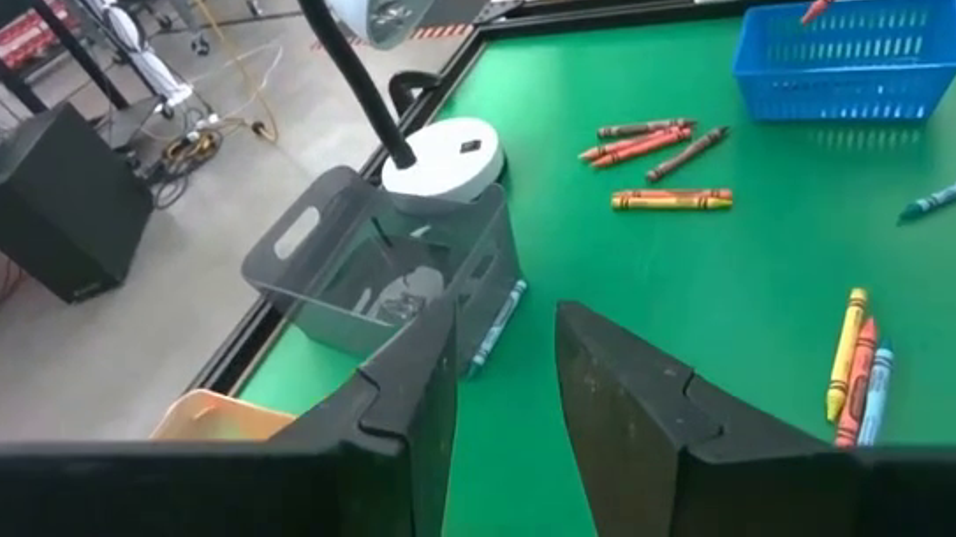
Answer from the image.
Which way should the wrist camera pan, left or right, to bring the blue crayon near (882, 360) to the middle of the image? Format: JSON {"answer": "right"}
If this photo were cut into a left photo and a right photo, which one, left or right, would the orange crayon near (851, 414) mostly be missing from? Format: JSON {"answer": "left"}
